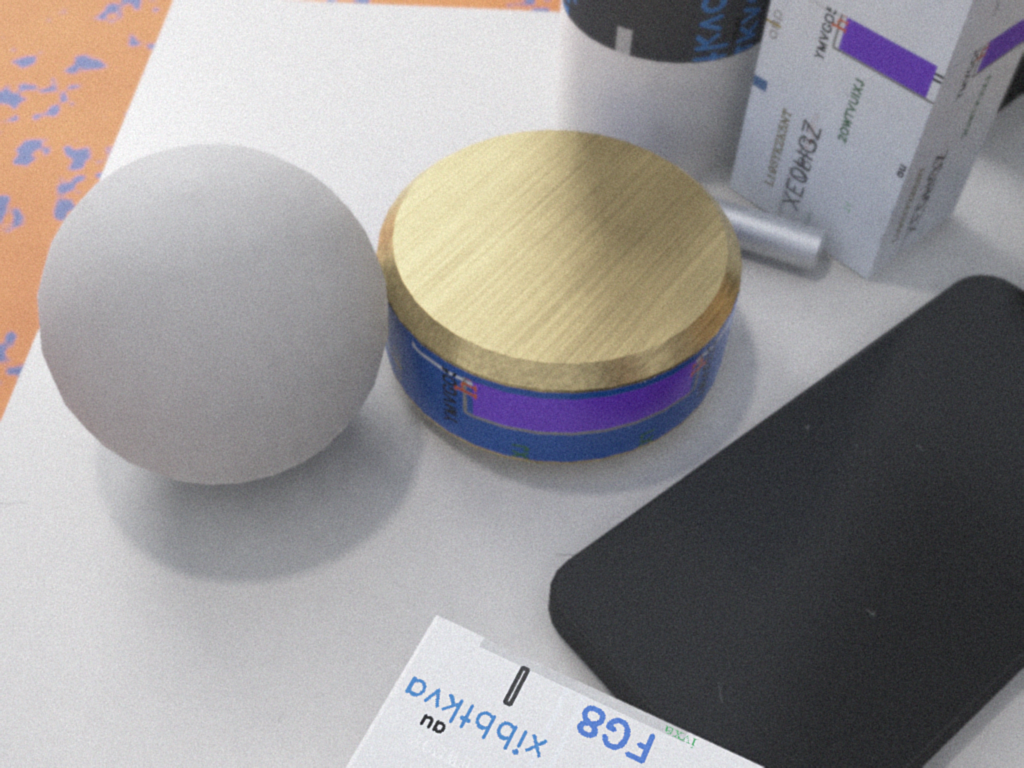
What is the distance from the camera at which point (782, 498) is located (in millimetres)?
248

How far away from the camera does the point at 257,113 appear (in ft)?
1.120

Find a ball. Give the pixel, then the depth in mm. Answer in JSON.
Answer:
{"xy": [213, 313], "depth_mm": 206}

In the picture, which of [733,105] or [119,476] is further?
[733,105]

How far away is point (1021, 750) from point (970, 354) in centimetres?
9.6

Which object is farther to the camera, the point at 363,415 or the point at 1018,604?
the point at 363,415

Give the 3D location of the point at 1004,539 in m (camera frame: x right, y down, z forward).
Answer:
(0.106, 0.033, 0.243)

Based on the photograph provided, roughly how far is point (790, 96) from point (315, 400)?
0.150 metres

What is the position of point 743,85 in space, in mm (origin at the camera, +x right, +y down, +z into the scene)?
(63, -82, 310)

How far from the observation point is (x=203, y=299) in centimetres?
20.6

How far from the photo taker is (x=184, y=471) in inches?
8.90

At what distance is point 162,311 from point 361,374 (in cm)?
4.3

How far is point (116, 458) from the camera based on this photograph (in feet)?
0.856

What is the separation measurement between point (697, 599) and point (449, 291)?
0.277 ft

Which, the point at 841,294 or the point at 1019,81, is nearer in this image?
the point at 841,294

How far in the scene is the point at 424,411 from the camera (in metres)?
0.264

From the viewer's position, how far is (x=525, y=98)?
34.9 cm

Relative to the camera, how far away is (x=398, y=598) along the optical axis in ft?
0.787
